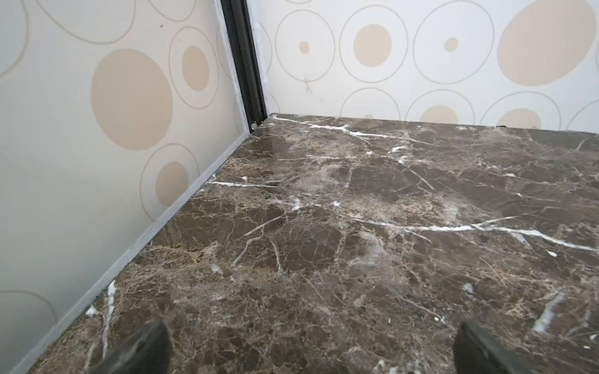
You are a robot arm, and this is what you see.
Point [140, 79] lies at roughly 333 millimetres from the camera.
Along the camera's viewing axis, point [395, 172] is 335 millimetres out.
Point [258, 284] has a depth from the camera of 243 millimetres.
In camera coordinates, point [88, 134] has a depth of 289 millimetres.
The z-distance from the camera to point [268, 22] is 461 millimetres.
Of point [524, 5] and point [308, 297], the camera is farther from point [524, 5].
